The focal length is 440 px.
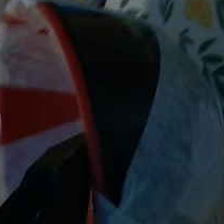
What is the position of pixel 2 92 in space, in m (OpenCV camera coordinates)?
(-0.049, -0.009, 0.213)

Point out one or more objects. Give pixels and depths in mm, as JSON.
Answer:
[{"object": "red-and-white bowl", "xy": [124, 160], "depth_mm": 111}]

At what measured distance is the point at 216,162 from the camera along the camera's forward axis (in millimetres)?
150

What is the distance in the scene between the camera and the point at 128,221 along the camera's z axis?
110 millimetres

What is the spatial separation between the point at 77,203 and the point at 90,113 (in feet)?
0.071

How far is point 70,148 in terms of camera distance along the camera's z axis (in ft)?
0.343

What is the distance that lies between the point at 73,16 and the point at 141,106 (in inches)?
1.35

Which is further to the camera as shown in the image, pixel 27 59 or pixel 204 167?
pixel 27 59

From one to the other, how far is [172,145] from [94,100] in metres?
0.029

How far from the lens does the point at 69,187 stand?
97mm

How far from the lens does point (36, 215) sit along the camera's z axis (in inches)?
3.16

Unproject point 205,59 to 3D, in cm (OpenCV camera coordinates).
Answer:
(3.9, -2.2, 18.2)

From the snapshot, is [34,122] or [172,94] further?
[34,122]

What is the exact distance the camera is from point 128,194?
11.0cm

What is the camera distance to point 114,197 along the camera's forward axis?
0.108 metres

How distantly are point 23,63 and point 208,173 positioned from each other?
99mm

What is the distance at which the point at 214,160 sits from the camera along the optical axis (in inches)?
5.87
